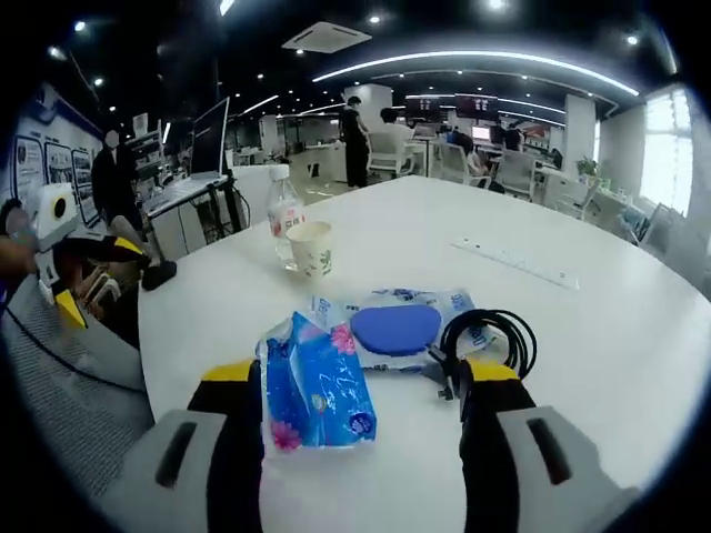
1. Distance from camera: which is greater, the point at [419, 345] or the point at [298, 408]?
The point at [419, 345]
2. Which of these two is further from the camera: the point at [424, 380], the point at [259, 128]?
The point at [259, 128]
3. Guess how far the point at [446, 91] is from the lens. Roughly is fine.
Approximately 4239 millimetres
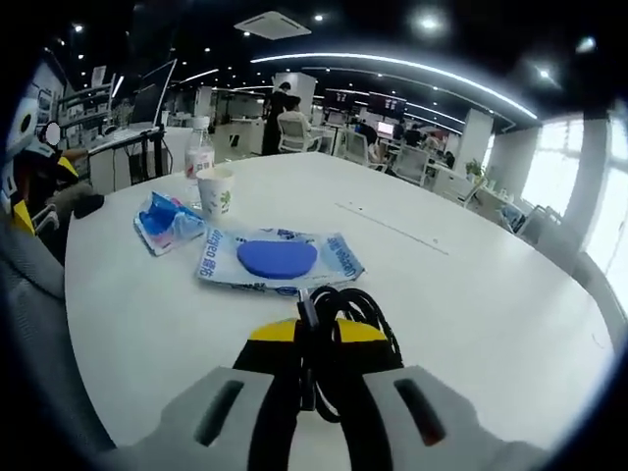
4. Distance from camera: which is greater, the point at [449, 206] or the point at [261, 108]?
The point at [261, 108]
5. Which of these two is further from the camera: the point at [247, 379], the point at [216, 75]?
The point at [216, 75]
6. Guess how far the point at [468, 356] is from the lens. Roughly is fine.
Approximately 169 millimetres
